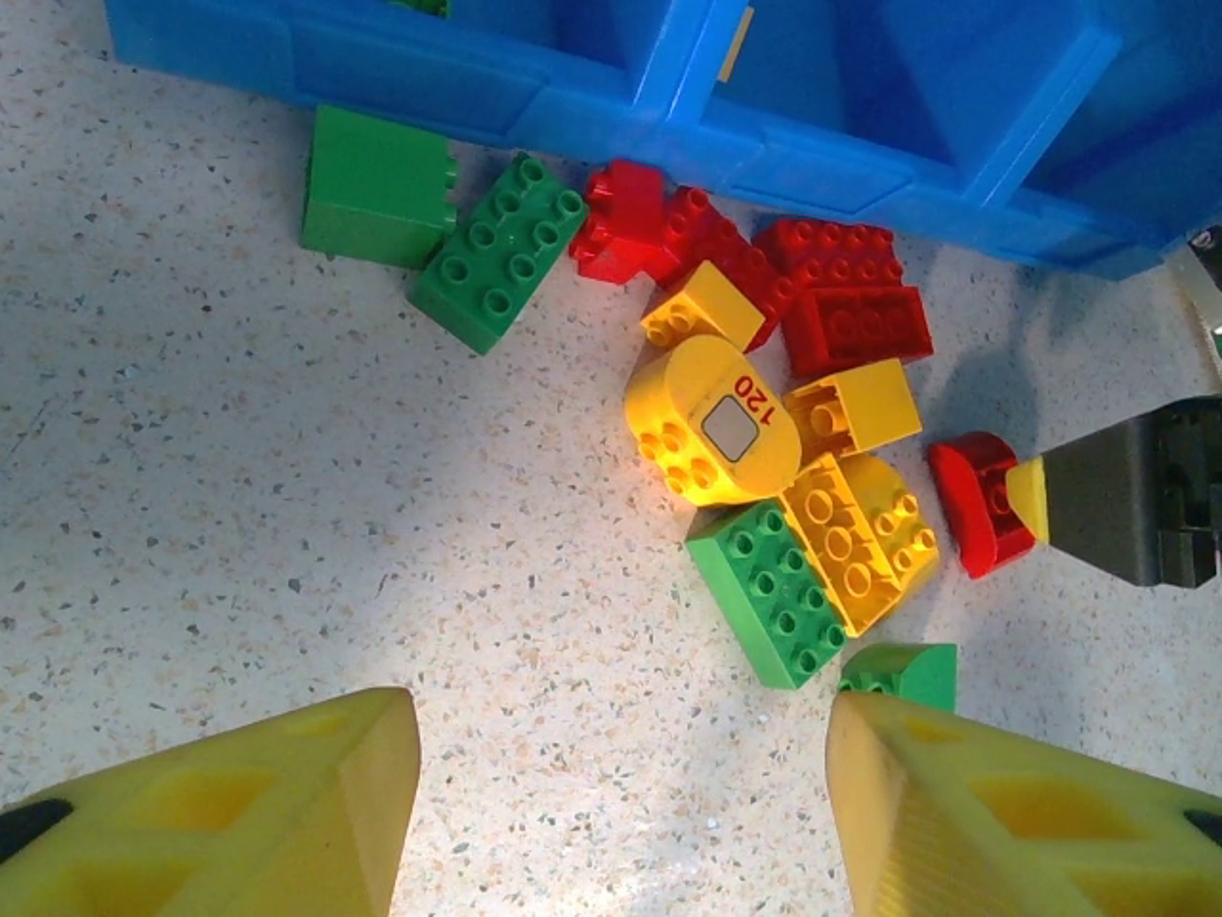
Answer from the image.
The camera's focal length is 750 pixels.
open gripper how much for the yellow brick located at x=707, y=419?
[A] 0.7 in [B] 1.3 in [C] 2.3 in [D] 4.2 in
C
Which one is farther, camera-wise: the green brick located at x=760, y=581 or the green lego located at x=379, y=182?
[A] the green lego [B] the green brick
B
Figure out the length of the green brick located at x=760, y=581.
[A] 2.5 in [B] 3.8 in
A
